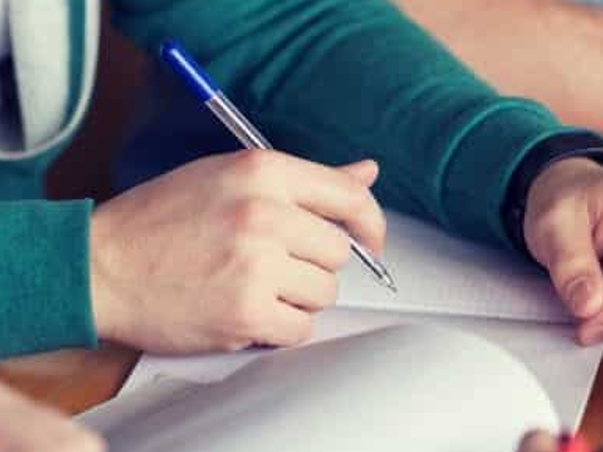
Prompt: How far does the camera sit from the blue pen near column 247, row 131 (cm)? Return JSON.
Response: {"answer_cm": 111.1}

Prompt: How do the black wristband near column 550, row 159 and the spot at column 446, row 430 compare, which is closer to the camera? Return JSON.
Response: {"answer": "spot at column 446, row 430"}

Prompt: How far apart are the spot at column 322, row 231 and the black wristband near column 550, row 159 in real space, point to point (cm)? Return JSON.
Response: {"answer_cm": 11.5}

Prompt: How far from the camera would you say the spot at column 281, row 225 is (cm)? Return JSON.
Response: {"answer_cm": 105.3}

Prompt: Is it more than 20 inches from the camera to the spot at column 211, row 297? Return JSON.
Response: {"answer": true}

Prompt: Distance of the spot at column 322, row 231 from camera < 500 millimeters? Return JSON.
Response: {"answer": false}

